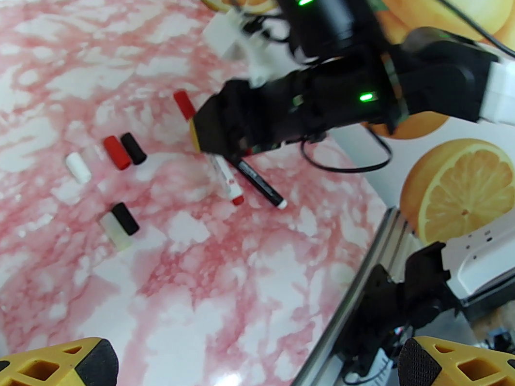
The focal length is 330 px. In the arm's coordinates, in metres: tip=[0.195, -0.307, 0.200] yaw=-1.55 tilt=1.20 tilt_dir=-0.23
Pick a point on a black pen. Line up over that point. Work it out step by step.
Black pen: at (246, 170)
Going straight down, the gripper lands at: (115, 379)
Error right in the image ≈ 0.122 m
Error up in the image ≈ 0.268 m
Image right, in the arm's axes = (cos(yaw), sin(yaw)) = (cos(-1.55), sin(-1.55)) = (0.021, -1.000)
Image up, in the arm's axes = (-sin(yaw), cos(yaw)) = (1.000, 0.021)
Move = error right × image right + error up × image up = 0.122 × (0.021, -1.000) + 0.268 × (1.000, 0.021) = (0.271, -0.116) m
Goal = tip + move = (0.195, -0.307) + (0.271, -0.116) = (0.466, -0.423) m
Length of the move = √(0.271² + (-0.116)²) = 0.295 m
Lined up to begin with (within 0.02 m)? 0.295 ≥ 0.02, so no
